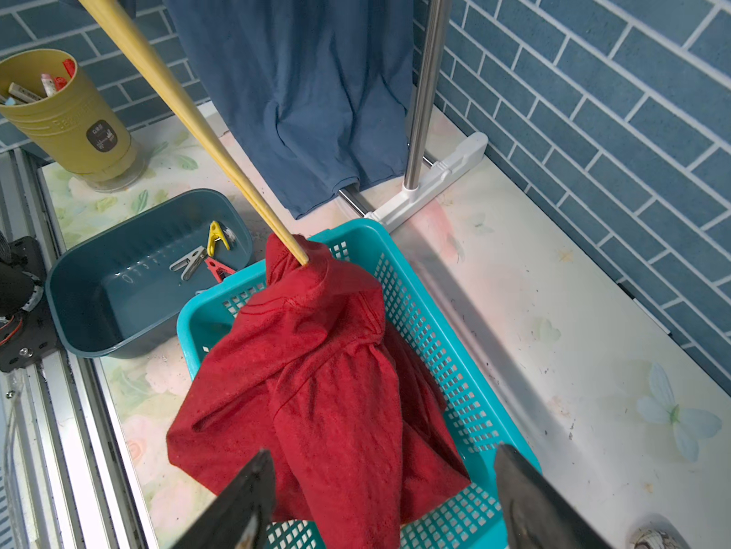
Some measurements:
Query: Which way and how far, horizontally and vertically, to line the fingers up with the laundry basket @ <466, 523>?
Options: right 8.6 cm, down 24.8 cm | right 8.6 cm, up 24.8 cm | left 8.6 cm, down 24.8 cm | left 8.6 cm, up 24.8 cm
Result: right 8.6 cm, down 24.8 cm
Query: Along the approach vector, what's the offset from the TCP to the laundry basket @ <466, 523>?
Options: 21.9 cm | 11.5 cm | 41.8 cm | 6.0 cm
Result: 11.5 cm
